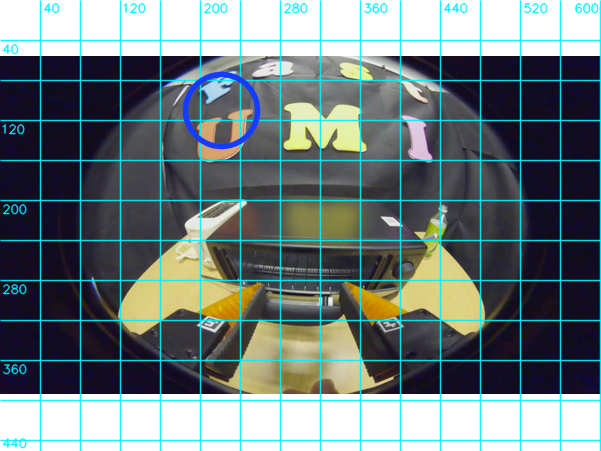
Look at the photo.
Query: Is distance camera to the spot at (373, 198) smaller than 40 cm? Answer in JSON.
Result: {"answer": false}
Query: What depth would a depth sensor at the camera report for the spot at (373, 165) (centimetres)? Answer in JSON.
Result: {"answer_cm": 56.8}
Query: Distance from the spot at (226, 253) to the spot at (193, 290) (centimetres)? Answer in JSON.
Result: {"answer_cm": 22.7}
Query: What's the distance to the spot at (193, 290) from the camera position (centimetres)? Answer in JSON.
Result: {"answer_cm": 27.6}
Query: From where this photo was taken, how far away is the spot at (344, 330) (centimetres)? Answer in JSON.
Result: {"answer_cm": 20.5}
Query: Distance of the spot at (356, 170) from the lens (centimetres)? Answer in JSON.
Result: {"answer_cm": 58.4}
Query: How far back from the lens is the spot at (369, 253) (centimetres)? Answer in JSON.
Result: {"answer_cm": 17.3}
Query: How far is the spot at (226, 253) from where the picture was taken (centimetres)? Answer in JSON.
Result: {"answer_cm": 21.0}
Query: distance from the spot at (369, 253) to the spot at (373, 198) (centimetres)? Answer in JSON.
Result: {"answer_cm": 54.9}
